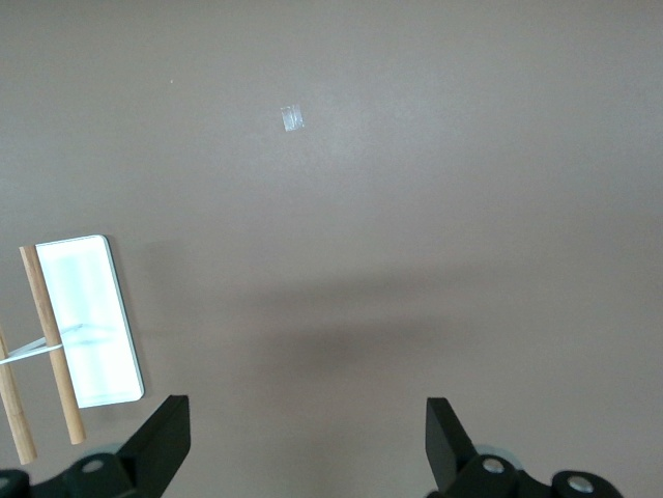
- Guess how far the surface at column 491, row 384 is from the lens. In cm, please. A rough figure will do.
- Its depth is about 55cm.
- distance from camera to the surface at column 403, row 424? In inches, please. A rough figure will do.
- Somewhere near 22in.
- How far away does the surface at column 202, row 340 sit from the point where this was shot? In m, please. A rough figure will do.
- About 0.56m from the camera.
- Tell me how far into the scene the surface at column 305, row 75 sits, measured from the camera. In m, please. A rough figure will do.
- Depth: 0.50m.
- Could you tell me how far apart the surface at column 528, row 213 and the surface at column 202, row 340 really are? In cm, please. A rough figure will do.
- I get 47cm.
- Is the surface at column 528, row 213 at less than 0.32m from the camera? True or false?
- false
